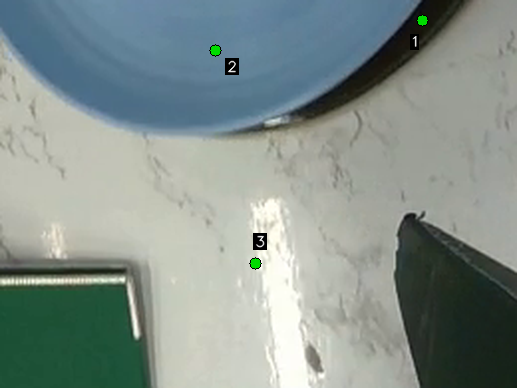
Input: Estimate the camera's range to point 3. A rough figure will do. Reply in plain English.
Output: Looking through the camera, point 3 is about 320 mm away.
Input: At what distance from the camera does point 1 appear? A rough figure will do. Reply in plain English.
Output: From where the picture was taken, point 1 is about 233 mm away.
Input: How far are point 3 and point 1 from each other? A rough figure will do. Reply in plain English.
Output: The direct distance between point 3 and point 1 works out to 128 mm.
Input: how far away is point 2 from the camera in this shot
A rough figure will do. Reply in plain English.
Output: Looking through the camera, point 2 is about 258 mm away.
